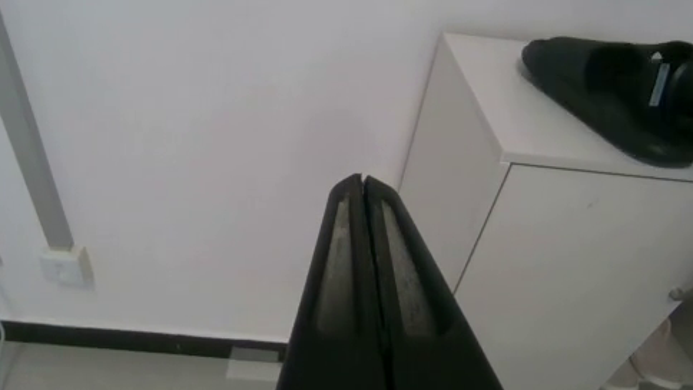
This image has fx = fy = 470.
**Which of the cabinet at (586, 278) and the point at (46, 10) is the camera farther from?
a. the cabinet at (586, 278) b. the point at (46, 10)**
b.

